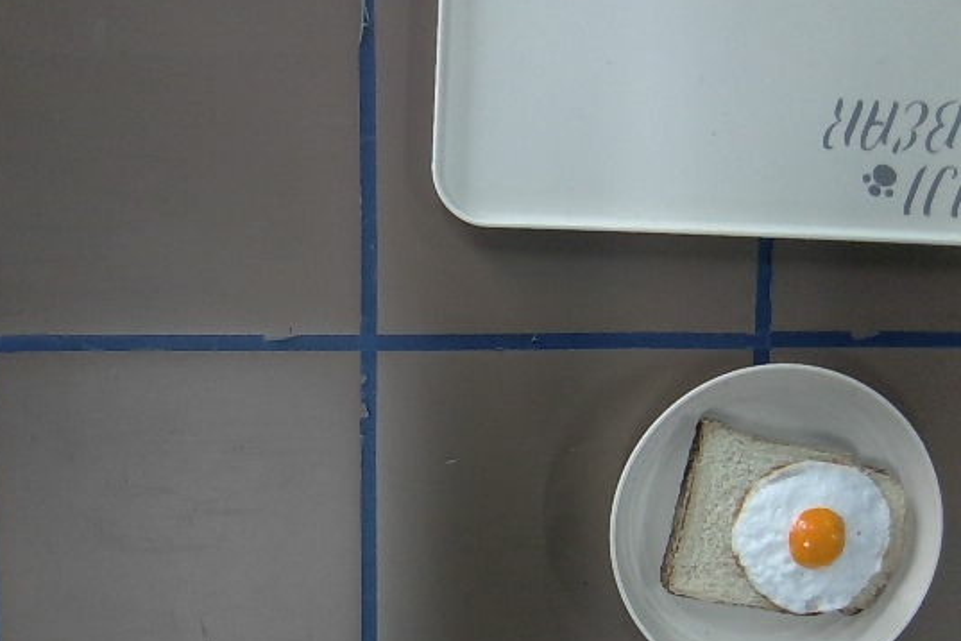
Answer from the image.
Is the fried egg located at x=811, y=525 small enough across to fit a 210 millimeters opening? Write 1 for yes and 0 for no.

1

